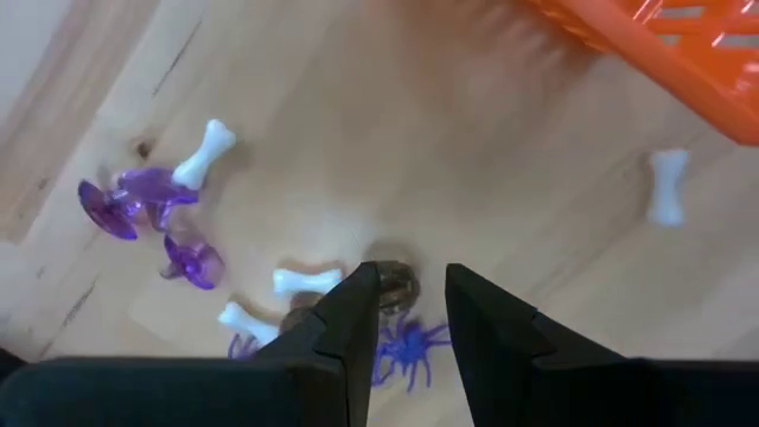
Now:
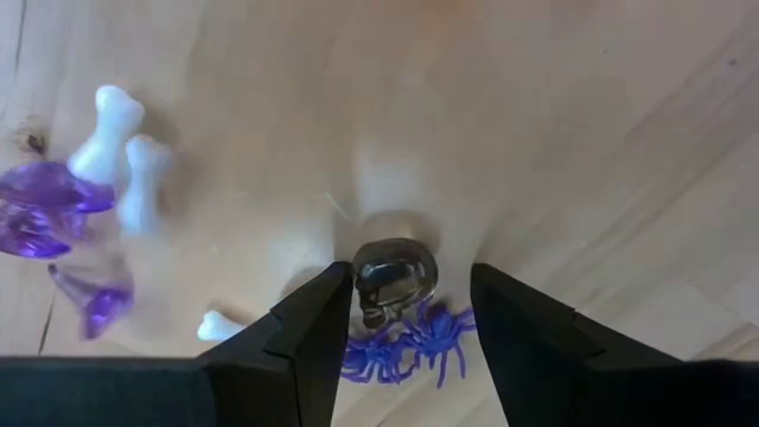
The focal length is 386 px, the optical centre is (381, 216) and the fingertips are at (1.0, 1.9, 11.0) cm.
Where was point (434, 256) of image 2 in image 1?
[418, 279]
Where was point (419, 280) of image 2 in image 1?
[405, 293]
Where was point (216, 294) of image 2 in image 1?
[242, 288]
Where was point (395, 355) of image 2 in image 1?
[377, 360]
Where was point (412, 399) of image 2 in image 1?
[388, 403]
